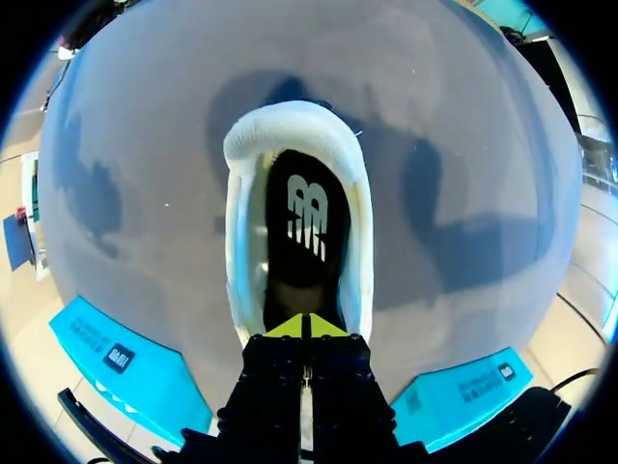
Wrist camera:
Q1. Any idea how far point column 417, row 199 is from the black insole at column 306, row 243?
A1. Looks like 11.6 centimetres.

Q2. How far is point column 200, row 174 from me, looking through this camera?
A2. It's roughly 16.6 centimetres from the lens.

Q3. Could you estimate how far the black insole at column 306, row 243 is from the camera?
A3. About 14.1 centimetres from the camera.

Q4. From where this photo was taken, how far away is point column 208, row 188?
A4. Close to 17.0 centimetres.

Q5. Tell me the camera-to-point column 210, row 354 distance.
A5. Roughly 24.1 centimetres from the viewpoint.

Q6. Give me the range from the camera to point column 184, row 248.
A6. 18.9 centimetres or so.

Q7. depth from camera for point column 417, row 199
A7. I'd say 17.1 centimetres.

